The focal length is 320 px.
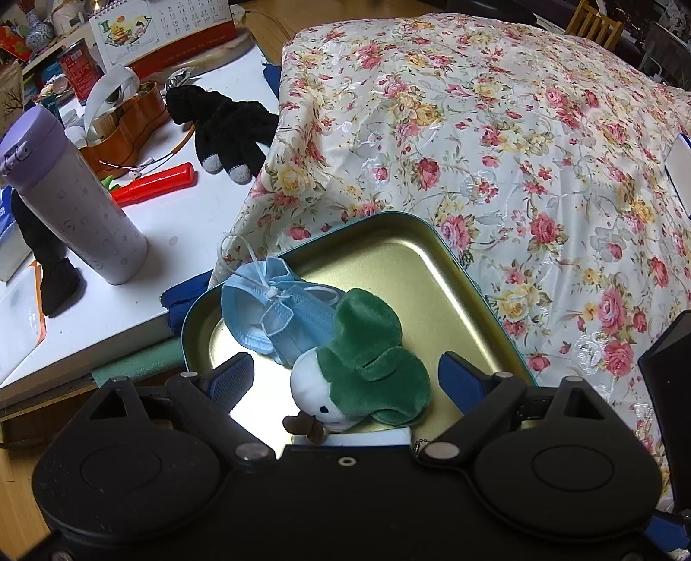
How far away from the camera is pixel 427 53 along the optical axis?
0.29 meters

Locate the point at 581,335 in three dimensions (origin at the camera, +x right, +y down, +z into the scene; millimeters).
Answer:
(148, 35, 166)

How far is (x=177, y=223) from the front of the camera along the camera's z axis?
0.941 ft

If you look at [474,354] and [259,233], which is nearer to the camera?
[474,354]

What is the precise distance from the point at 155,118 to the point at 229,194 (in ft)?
0.70

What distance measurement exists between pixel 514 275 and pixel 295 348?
0.15 meters

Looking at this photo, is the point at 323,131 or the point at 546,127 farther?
the point at 323,131

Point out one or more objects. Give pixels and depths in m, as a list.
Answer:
- white counter [182, 216]: 0.290 m
- folded blue face mask [272, 307]: 0.184 m
- gold tin tray [415, 268]: 0.246 m
- green plush toy [367, 371]: 0.163 m
- flowered bedspread [497, 143]: 0.222 m

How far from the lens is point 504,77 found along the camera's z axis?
10.28 inches

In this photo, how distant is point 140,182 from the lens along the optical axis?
11.46 inches

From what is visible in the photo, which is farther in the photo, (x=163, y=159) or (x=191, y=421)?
(x=163, y=159)

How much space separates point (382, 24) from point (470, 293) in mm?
376

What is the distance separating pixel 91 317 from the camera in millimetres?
241

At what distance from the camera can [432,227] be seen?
0.735ft

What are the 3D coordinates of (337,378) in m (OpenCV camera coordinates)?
(-0.006, 0.050, 0.163)

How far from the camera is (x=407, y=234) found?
249 millimetres

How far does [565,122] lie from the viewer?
0.23 meters
